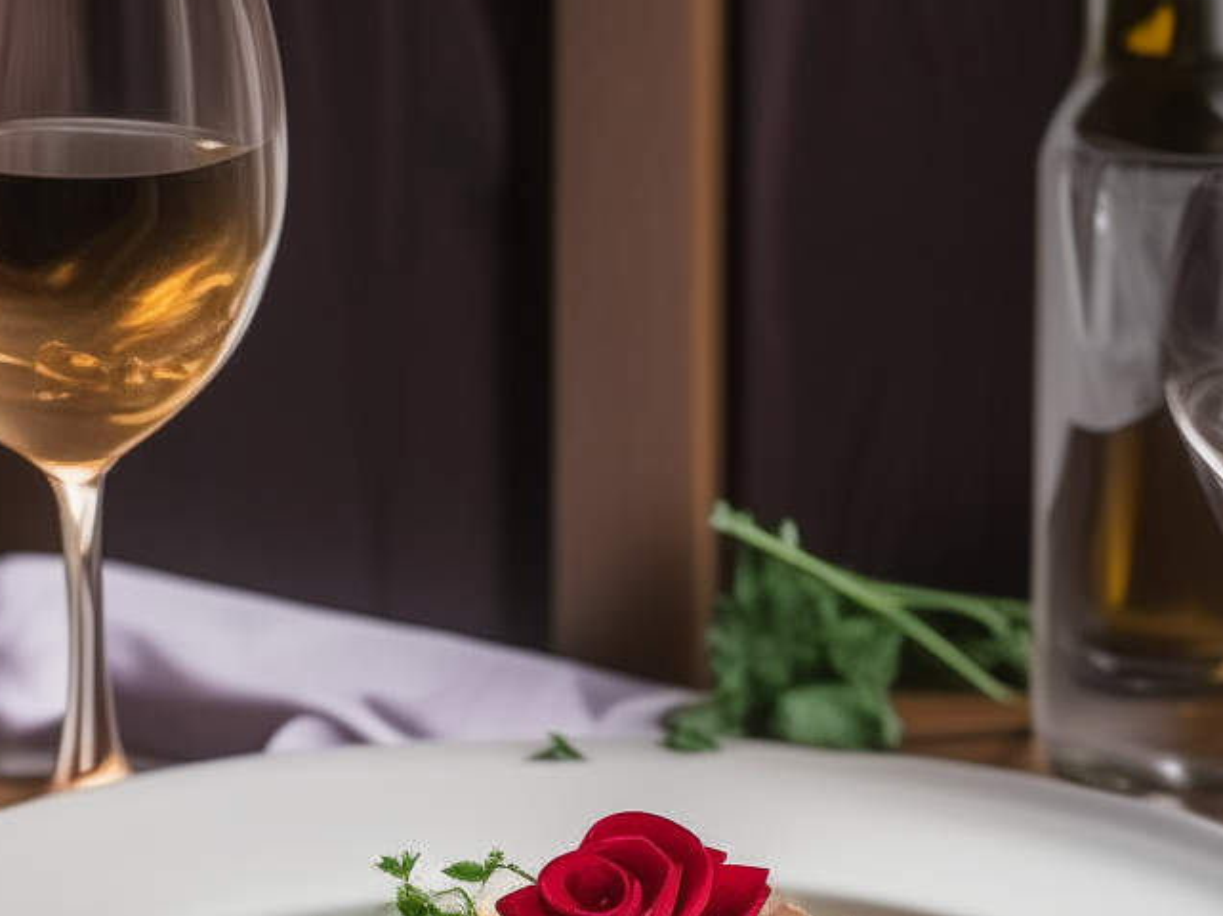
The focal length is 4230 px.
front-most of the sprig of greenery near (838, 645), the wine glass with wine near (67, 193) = wine glass with wine
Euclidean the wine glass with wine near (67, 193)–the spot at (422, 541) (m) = 0.337
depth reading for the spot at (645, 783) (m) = 0.877
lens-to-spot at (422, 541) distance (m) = 1.129
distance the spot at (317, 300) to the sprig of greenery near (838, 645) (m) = 0.245
